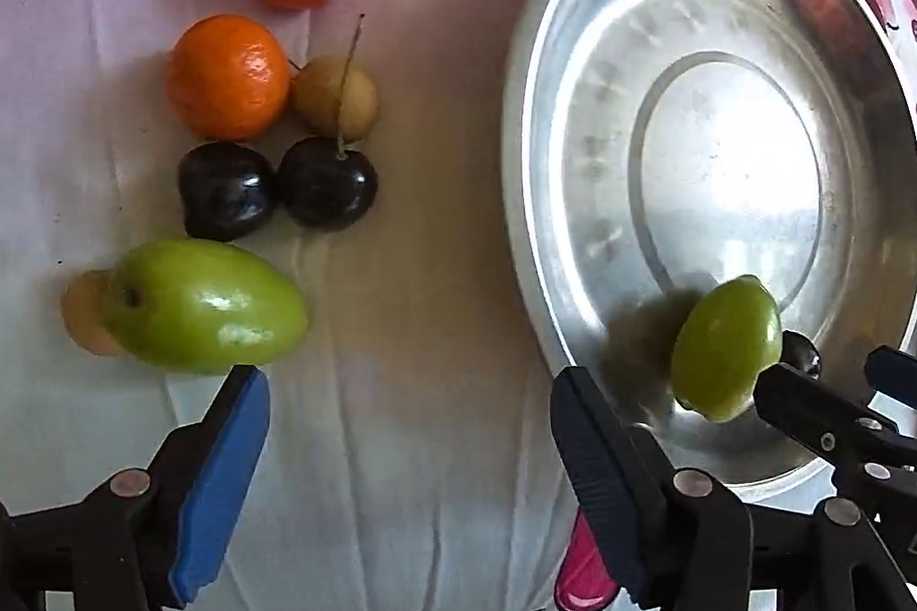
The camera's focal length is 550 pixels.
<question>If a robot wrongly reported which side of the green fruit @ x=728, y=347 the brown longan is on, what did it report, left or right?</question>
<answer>right</answer>
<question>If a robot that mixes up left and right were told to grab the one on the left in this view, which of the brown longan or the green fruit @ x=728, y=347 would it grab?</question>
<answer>the green fruit</answer>
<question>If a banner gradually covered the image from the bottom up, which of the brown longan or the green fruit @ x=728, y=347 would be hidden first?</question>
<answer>the green fruit</answer>
